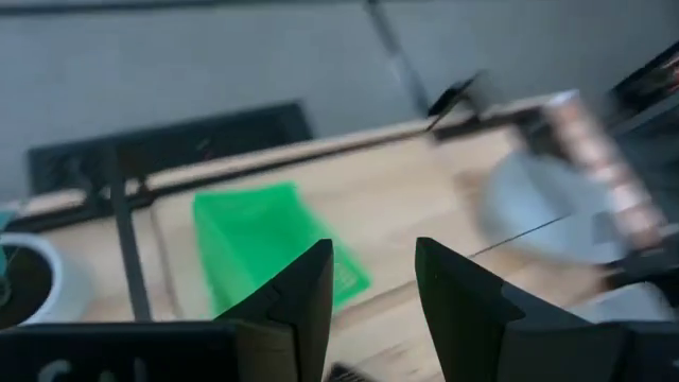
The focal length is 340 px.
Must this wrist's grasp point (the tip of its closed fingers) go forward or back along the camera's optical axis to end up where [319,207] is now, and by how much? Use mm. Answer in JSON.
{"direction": "forward", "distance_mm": 350}

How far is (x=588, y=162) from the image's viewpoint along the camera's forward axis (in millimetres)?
693

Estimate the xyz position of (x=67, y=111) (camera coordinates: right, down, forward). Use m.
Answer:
(-1.071, -0.321, 1.320)

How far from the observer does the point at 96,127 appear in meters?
1.318

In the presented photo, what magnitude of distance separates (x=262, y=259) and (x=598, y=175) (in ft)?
2.247

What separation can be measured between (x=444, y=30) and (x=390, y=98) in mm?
753

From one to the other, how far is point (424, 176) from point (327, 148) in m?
0.155

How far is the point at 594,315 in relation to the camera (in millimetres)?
538

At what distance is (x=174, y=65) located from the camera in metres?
1.521

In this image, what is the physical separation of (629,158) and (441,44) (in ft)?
4.039

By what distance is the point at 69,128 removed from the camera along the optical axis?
1.294 meters

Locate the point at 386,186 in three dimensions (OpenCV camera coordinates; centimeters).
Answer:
(6.3, -1.2, 49.8)

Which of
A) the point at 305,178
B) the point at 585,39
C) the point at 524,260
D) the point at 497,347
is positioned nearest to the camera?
the point at 497,347

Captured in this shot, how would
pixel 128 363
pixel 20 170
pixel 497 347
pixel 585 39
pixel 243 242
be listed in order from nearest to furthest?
1. pixel 128 363
2. pixel 497 347
3. pixel 243 242
4. pixel 20 170
5. pixel 585 39

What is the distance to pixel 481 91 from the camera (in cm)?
63.1

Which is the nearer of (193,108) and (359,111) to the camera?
(193,108)

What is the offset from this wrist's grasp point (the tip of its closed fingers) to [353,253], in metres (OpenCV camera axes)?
(0.004, 0.056, 0.335)

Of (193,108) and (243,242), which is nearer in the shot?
(243,242)

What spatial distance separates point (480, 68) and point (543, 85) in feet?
1.534

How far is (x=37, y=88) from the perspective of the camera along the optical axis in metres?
1.332

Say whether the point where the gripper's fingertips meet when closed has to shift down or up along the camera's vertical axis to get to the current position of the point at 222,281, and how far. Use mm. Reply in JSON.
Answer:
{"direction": "down", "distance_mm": 69}

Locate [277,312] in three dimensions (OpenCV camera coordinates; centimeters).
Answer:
(-1.2, 2.1, 6.2)

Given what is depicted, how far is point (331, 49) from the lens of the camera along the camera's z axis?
180.3 centimetres

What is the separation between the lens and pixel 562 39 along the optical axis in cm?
244.9

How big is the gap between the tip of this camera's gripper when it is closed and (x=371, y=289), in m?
0.337

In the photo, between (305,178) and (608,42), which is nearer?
(305,178)

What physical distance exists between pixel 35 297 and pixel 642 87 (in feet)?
9.754
